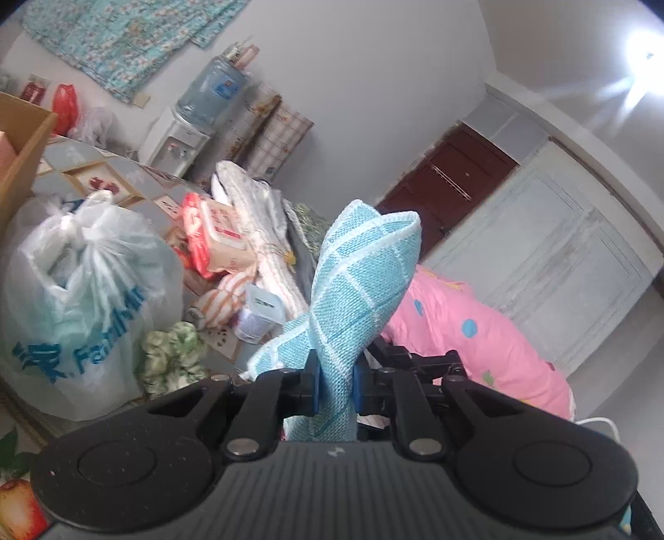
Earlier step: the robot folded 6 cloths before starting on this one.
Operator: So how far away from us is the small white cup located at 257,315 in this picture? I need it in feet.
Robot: 1.3 feet.
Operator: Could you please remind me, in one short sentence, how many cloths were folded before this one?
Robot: The robot folded 6 cloths before this one.
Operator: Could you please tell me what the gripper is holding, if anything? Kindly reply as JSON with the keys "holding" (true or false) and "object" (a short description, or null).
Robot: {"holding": true, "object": "light blue cloth with white lines"}
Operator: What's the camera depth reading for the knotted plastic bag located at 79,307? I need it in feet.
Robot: 0.5 feet.
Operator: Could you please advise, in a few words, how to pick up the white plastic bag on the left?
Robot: Lift gently by its gathered top.
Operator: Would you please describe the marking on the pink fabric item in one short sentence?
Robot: The pink fabric has coloured spots on it, including blue ones.
